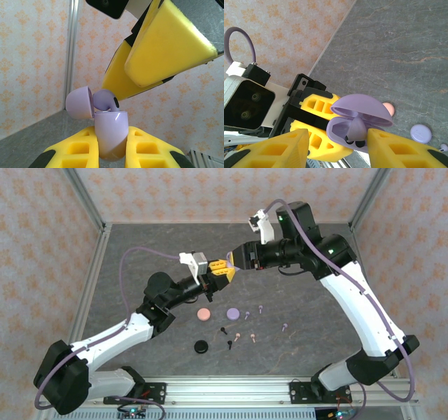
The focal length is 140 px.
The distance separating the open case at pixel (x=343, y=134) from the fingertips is 1.7 cm.
